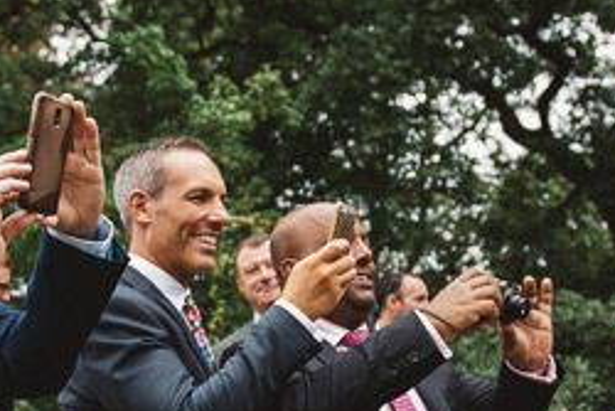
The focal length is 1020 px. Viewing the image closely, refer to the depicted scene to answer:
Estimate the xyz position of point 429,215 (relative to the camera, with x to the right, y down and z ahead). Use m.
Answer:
(1.61, 0.15, 13.88)

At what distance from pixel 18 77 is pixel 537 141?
21.9 ft

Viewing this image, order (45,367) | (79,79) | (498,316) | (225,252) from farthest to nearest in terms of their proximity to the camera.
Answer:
(79,79), (225,252), (498,316), (45,367)

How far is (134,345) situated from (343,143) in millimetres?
10900

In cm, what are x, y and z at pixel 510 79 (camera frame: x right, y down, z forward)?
(252, -153, 1329)

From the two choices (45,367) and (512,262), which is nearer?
(45,367)

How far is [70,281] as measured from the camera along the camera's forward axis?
6.62 feet

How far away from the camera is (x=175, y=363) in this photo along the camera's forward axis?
2396 mm

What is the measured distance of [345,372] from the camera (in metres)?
2.34

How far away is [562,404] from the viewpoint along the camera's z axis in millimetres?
9057

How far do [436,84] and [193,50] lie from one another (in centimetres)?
355

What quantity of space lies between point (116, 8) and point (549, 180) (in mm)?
6889

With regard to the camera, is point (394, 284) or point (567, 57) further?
point (567, 57)

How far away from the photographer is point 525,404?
2.91m

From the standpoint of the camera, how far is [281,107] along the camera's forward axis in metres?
11.5

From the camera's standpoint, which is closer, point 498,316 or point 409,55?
point 498,316

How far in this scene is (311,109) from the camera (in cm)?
1277

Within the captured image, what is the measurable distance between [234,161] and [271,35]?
4.07 metres

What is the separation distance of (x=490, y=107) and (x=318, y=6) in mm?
3044

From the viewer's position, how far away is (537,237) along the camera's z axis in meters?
13.5

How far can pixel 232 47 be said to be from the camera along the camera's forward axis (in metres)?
14.8

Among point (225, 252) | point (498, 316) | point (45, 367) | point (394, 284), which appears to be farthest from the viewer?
point (225, 252)

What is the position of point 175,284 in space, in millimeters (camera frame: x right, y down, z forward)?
(-353, 211, 2714)
